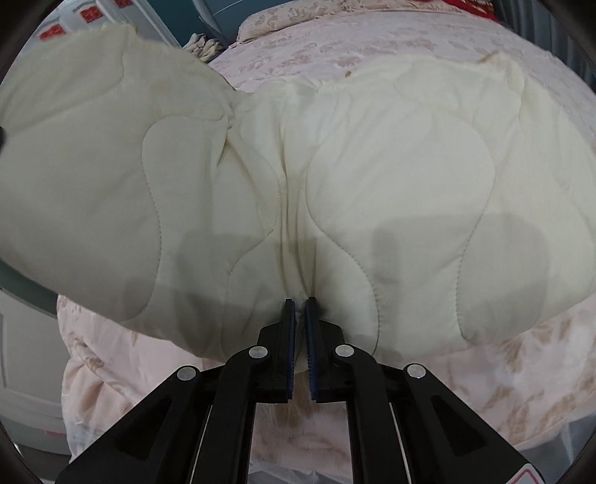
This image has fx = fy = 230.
**Question:** Work out how far the spot at pixel 333,392 is from the camera's viewpoint. Measure in millimeters.
**Answer:** 63 mm

**Question:** quick q: the spot at pixel 373,338 farther from cam than the spot at pixel 305,266?
**Answer:** no

**Question:** Roughly how much farther back than the spot at pixel 381,302 is the spot at pixel 164,356, in millimeters?
**Answer:** 64 mm

**Question:** Does the spot at pixel 146,368 lie farther from the camera than the spot at pixel 294,236?
**Answer:** yes

